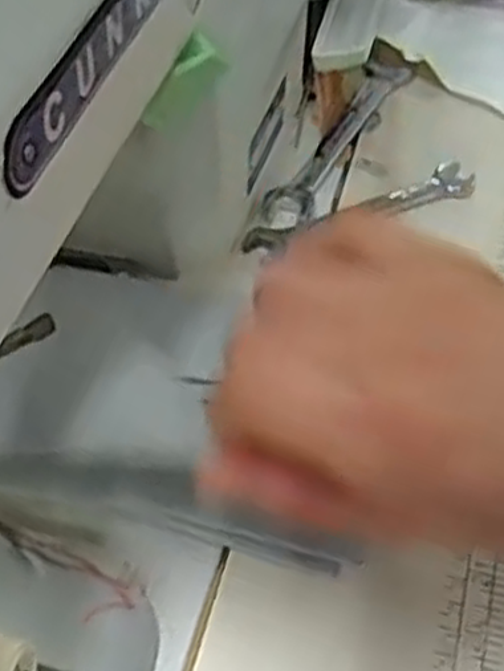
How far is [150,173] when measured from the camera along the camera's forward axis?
375 mm

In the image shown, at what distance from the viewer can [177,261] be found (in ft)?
1.390

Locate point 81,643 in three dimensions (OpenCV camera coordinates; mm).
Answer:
(-58, 104, 315)

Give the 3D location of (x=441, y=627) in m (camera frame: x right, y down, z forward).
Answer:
(0.066, 0.102, 0.325)

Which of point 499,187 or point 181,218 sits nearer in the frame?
point 181,218

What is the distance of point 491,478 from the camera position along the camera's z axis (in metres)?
0.244

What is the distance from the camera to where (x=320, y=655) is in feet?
1.045

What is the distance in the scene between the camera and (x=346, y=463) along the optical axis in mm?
246

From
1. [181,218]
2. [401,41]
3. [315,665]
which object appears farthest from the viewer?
[401,41]

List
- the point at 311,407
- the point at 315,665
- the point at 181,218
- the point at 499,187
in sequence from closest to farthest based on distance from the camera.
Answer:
the point at 311,407
the point at 315,665
the point at 181,218
the point at 499,187

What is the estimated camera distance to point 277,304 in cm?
26.8

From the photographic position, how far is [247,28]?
0.453 m

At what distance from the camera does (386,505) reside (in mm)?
251

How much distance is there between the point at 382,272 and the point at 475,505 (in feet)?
0.224

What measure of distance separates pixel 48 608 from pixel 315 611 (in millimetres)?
93

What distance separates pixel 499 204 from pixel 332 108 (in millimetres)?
101

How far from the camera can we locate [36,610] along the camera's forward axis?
32.0 cm

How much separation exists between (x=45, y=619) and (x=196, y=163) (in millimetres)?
186

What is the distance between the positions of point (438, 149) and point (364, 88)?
56mm

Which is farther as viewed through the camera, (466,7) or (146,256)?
(466,7)

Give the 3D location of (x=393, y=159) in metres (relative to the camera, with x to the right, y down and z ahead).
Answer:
(0.071, -0.087, 0.486)

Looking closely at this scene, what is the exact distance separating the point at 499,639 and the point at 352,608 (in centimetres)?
5.1

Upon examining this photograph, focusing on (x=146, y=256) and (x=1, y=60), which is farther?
(x=146, y=256)
